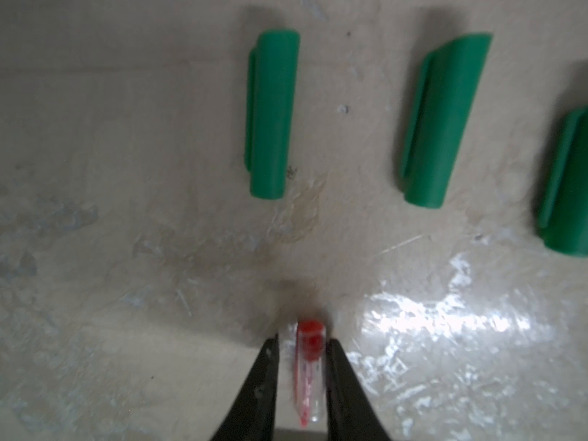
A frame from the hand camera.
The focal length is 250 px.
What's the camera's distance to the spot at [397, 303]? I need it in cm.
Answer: 8.8 cm
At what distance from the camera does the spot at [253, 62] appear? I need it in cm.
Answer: 7.1 cm
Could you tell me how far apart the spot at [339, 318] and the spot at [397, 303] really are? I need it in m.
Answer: 0.022 m
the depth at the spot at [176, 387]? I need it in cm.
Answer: 11.1 cm
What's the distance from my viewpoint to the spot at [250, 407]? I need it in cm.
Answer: 6.5 cm
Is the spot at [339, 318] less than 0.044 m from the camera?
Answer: no
